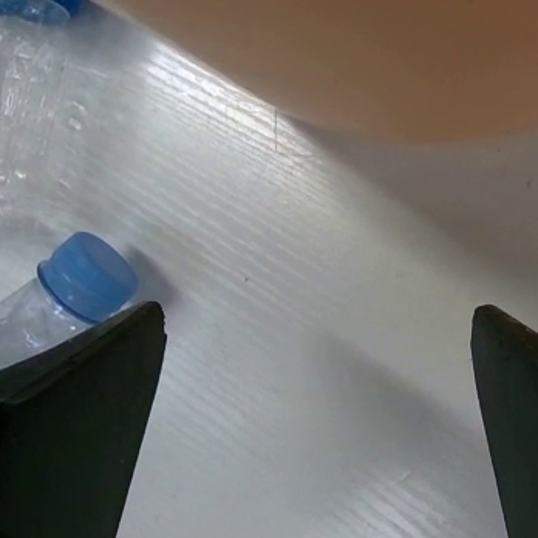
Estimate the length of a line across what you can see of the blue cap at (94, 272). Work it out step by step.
Actual size: about 2.9 cm
Opposite edges: (60, 304), (117, 252)
Apparent size = sqrt((117 - 60)^2 + (304 - 252)^2) = 77 px
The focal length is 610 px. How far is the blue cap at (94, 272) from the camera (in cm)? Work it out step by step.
Distance = focal length * actual size / apparent size = 610 * 2.9 / 77 = 23.0 cm
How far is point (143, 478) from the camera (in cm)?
25.4
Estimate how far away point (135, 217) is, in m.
0.256
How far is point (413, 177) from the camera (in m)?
0.235
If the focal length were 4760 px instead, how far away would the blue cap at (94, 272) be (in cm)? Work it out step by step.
Distance = focal length * actual size / apparent size = 4760 * 2.9 / 77 = 179.3 cm
